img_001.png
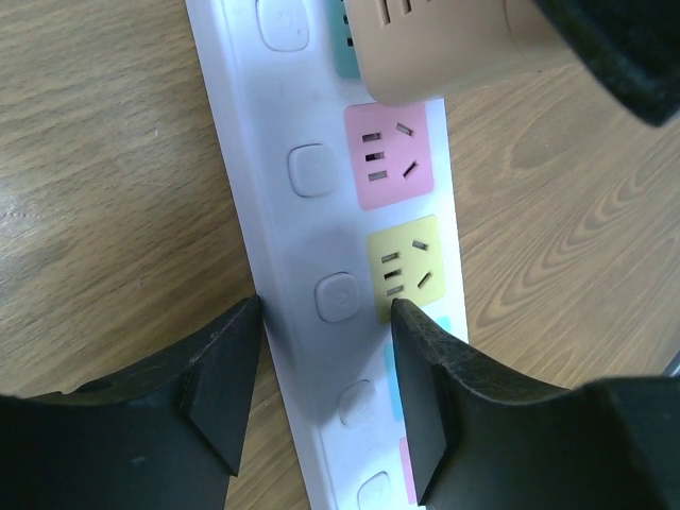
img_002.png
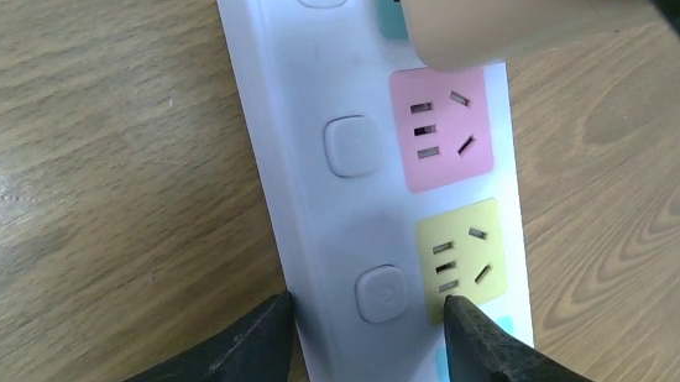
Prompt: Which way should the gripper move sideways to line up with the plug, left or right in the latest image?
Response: right

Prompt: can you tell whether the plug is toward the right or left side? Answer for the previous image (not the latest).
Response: right

